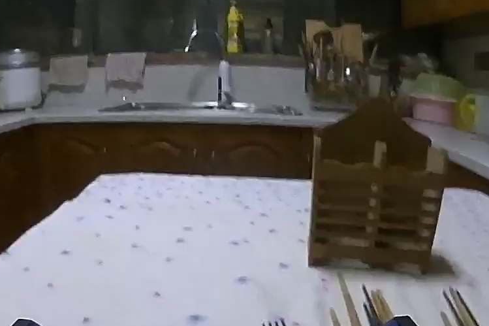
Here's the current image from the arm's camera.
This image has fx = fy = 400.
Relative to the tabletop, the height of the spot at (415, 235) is 4.2 cm.
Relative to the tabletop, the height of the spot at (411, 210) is 7.0 cm.
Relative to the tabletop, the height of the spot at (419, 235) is 4.3 cm.
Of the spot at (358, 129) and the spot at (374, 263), the spot at (374, 263) is lower.
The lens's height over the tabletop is 19.5 cm.
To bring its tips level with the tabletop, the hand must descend 12.1 cm.
